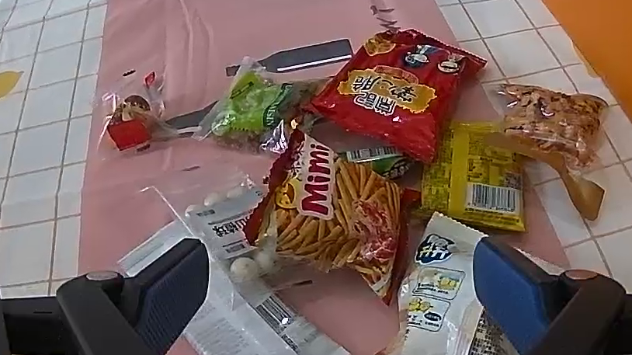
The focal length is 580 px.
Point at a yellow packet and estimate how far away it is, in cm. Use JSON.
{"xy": [482, 177], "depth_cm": 34.8}
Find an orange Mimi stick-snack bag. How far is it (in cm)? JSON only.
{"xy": [338, 213], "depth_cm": 29.6}
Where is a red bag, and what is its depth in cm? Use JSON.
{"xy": [396, 88], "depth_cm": 38.2}
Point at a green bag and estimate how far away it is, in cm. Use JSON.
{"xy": [253, 107], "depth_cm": 38.7}
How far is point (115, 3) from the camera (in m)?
0.523
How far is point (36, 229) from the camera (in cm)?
35.6
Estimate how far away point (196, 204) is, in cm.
36.3
